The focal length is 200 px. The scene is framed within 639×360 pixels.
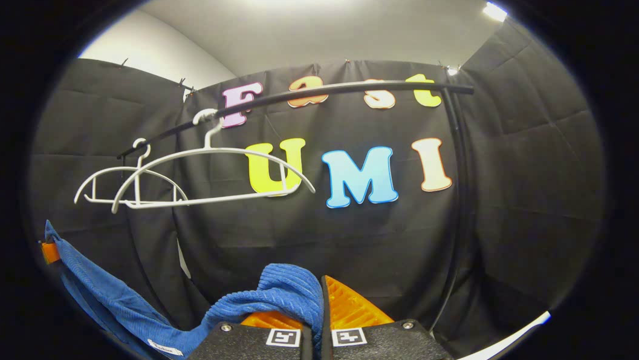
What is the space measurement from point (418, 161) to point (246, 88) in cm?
114.3

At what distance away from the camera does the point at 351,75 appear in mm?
1011

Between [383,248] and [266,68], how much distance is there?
3.176m

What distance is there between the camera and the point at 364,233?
2.817 feet

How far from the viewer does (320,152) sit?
0.966 meters

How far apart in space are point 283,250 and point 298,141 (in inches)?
24.85

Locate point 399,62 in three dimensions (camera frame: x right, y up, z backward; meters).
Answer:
(0.547, 0.913, -1.002)

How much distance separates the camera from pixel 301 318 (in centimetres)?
7.9

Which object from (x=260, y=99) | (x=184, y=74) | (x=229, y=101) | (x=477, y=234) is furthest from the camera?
(x=184, y=74)

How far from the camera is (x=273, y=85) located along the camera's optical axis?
1.071m

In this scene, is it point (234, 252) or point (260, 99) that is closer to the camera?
point (260, 99)

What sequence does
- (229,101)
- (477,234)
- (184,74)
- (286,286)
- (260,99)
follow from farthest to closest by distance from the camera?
(184,74) → (229,101) → (477,234) → (260,99) → (286,286)

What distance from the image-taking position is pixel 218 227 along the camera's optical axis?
34.79 inches

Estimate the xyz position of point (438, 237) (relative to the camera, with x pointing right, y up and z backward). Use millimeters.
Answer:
(584, -308, -775)

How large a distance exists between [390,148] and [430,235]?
52.4cm

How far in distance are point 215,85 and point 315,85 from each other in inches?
30.02

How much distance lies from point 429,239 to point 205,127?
1.467 metres

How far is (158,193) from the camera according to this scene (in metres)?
0.837

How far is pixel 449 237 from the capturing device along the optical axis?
767 millimetres

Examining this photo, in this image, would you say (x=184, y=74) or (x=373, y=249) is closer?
(x=373, y=249)

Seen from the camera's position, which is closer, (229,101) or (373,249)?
(373,249)

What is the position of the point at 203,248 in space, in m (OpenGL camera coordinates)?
(-0.640, -0.419, -0.863)

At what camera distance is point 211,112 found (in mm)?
303
